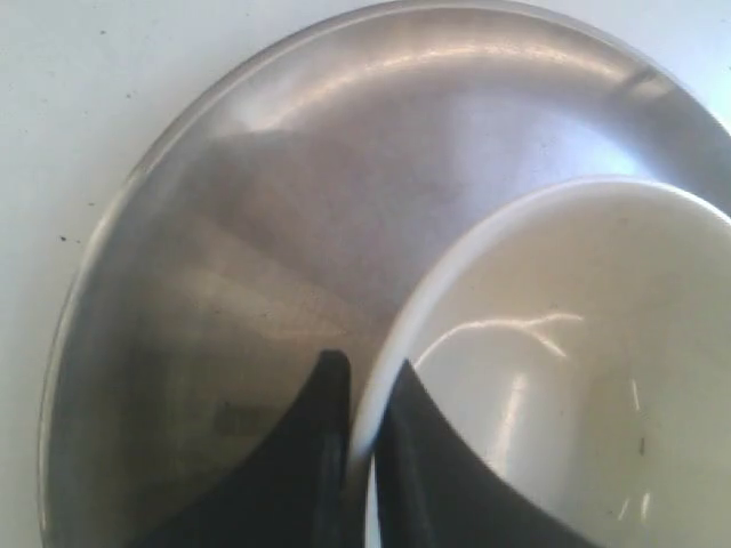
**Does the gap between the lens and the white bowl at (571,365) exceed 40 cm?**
no

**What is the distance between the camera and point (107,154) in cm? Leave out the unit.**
16.5

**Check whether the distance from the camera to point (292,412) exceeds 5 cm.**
yes

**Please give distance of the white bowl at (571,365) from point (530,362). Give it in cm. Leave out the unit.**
1.3

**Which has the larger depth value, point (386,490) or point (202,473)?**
point (202,473)

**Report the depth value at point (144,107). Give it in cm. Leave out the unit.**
17.0

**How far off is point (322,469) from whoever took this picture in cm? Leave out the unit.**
7.5

